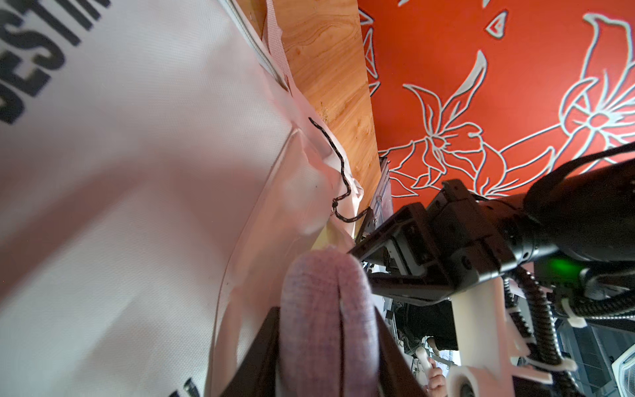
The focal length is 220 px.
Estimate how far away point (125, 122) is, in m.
0.123
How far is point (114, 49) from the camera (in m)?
0.120
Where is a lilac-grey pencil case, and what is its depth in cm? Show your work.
Location: (319, 275)
Edges: (279, 321), (377, 322)
Span in pixels = √((377 − 279)² + (322 − 321)²) = 98 px
Real span ≈ 3.3 cm
Depth = focal length × real span ÷ span in pixels = 220 × 3.3 ÷ 98 = 7.4 cm
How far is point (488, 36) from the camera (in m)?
0.464
